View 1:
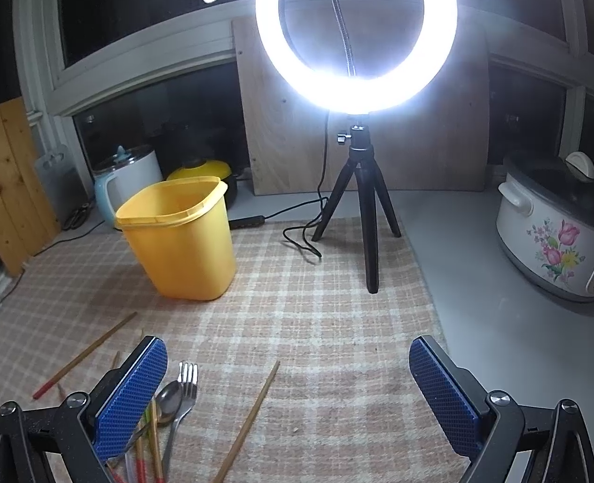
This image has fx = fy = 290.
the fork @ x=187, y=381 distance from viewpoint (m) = 0.273
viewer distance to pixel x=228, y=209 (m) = 0.603
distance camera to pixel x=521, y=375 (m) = 0.223
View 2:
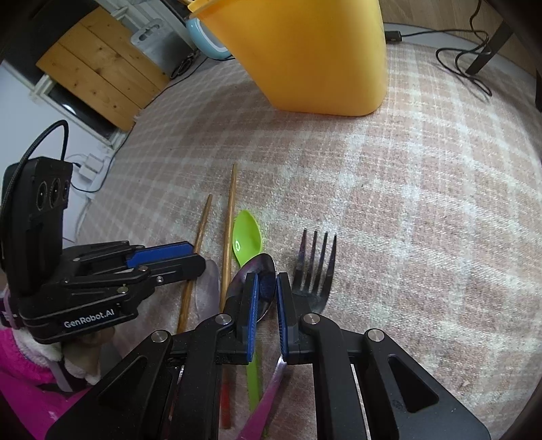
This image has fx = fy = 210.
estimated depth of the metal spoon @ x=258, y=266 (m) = 0.128
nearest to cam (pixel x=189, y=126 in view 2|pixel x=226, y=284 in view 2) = pixel x=226, y=284 in view 2
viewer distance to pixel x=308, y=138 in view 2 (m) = 0.164
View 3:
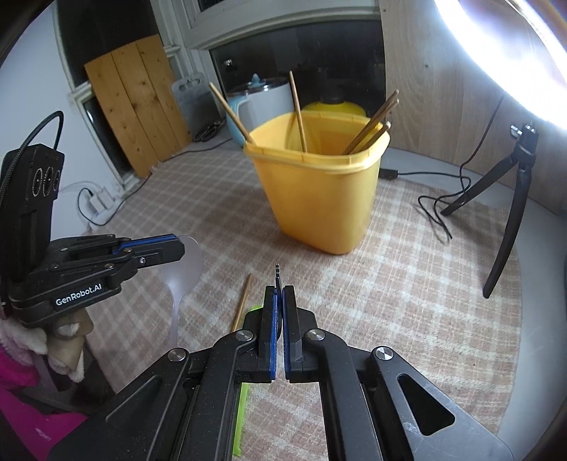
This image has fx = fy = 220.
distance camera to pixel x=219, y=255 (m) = 0.305
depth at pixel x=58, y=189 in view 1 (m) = 0.648
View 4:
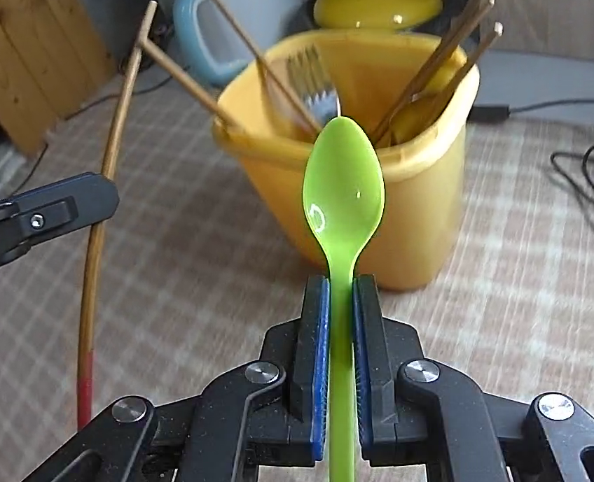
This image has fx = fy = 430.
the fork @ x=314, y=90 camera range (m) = 0.290
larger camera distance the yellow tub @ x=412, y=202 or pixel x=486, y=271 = pixel x=486, y=271
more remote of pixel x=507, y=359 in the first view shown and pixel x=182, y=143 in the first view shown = pixel x=182, y=143 in the first view shown
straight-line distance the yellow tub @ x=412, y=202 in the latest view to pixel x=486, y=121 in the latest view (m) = 0.215
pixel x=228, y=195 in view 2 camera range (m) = 0.178
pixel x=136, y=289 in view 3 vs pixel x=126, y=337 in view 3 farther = pixel x=136, y=289 in view 3
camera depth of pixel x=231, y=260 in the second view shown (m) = 0.153
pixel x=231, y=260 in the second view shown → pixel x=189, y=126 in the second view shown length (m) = 0.225
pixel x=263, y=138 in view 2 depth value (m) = 0.188
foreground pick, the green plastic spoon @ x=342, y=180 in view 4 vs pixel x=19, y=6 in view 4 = green plastic spoon @ x=342, y=180 in view 4
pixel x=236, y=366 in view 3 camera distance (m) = 0.064
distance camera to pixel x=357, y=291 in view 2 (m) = 0.108
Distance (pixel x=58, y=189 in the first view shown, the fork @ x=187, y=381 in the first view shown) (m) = 0.779
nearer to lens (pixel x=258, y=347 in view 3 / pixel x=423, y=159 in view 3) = pixel x=258, y=347 in view 3
